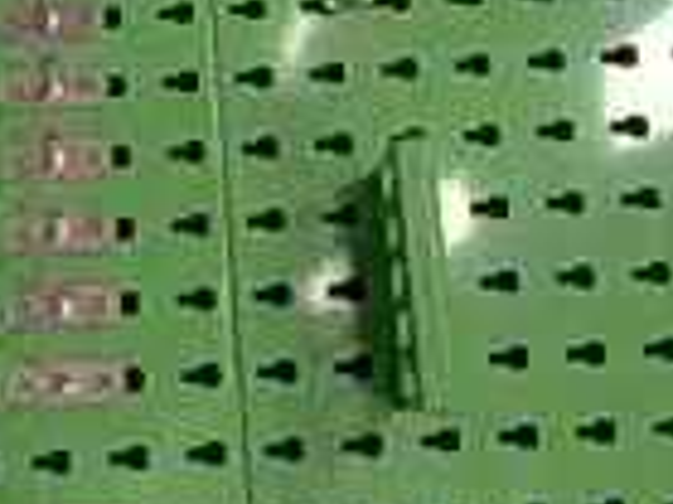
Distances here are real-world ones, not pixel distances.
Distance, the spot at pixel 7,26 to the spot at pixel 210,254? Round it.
8 inches
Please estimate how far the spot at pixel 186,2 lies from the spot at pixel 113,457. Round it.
12 inches
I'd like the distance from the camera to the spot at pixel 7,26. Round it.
27 inches
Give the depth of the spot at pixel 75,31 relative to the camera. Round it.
28 inches
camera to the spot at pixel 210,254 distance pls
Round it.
27 inches
